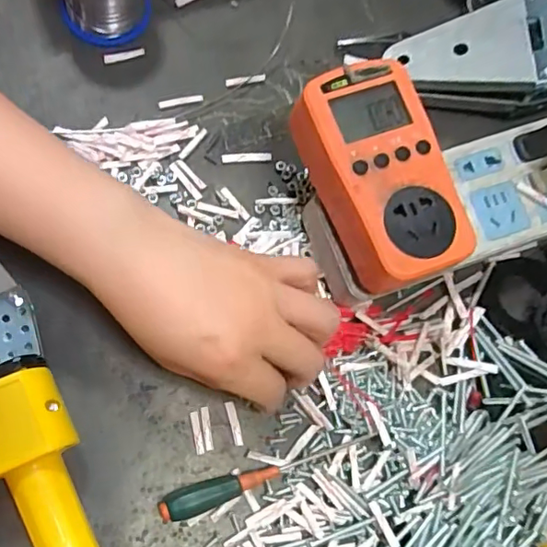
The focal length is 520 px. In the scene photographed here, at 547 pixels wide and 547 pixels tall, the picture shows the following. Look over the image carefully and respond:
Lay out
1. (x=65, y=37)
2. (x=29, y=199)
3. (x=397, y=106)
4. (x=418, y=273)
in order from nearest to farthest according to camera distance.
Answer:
(x=29, y=199) → (x=418, y=273) → (x=397, y=106) → (x=65, y=37)

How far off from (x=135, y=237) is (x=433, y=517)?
9.74 inches

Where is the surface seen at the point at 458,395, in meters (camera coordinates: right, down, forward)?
(0.119, 0.086, 0.373)

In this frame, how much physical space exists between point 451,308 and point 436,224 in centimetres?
8.8

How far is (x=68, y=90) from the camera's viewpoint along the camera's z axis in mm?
384

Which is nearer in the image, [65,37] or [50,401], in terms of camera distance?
[50,401]

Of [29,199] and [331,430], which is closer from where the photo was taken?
[29,199]

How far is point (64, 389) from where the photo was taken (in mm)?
306

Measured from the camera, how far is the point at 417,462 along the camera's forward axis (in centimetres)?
33.8

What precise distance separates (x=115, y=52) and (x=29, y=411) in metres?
0.276

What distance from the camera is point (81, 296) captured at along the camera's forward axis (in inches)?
12.80

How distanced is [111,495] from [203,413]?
0.077 meters

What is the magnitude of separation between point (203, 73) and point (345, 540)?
33.8 centimetres

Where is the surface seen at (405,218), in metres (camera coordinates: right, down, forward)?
(0.069, -0.026, 0.325)

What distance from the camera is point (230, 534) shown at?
0.299 metres

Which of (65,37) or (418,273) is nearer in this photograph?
(418,273)

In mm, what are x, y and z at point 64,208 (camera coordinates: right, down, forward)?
(-103, -31, 250)

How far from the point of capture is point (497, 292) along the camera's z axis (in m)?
0.416

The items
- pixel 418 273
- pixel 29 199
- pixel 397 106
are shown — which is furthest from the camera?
pixel 397 106

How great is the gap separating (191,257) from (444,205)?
152mm

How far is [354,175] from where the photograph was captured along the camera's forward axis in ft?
1.061

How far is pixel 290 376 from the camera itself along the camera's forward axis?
0.301m

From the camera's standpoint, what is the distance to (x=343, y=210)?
12.96 inches
